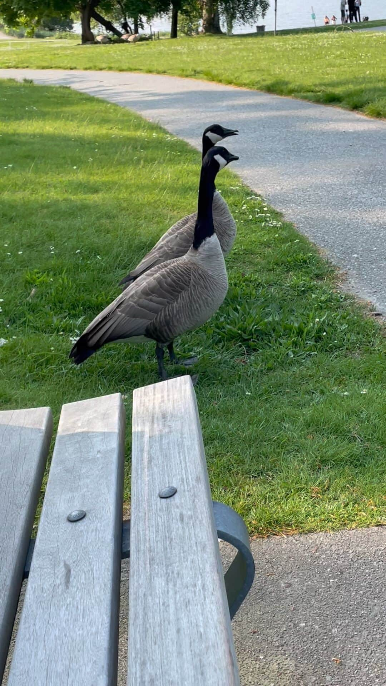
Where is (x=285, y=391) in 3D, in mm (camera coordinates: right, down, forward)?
(474, 248, 3551)

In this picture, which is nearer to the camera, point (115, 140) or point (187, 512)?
point (187, 512)

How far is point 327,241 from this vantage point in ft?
18.6

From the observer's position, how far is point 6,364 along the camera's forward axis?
3910 mm

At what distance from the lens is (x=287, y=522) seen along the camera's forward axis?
8.47ft

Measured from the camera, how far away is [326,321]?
4137 mm

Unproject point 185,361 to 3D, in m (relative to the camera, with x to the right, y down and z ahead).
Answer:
(-0.04, 0.10, 3.94)

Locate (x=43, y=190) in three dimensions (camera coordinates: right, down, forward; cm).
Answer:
(-163, -165, 747)

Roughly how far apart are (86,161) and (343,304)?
508 centimetres

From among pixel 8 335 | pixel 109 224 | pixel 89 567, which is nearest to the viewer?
pixel 89 567

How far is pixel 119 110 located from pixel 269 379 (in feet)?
32.7

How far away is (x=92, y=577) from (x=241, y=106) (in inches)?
476

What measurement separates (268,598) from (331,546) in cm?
34

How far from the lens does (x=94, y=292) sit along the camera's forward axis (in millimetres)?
4777

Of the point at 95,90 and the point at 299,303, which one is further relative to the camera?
the point at 95,90

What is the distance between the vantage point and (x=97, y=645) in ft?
3.86

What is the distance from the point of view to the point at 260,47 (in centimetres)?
2269

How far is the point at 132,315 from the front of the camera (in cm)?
352

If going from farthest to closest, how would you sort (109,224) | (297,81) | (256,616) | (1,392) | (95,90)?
(95,90)
(297,81)
(109,224)
(1,392)
(256,616)

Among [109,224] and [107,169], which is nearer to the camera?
[109,224]

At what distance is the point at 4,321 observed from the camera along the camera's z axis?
4453 mm

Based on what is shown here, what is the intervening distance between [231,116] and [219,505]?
10642 millimetres

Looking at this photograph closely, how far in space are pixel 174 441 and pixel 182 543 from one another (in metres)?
0.35
